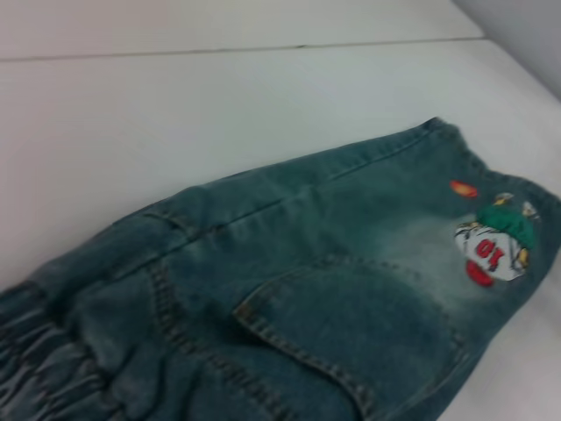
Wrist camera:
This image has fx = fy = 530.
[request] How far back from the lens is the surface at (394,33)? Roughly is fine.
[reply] 71 cm
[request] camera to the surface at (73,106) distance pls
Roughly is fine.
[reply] 36 cm
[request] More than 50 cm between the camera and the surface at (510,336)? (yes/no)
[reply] no
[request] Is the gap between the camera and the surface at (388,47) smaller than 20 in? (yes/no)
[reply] no
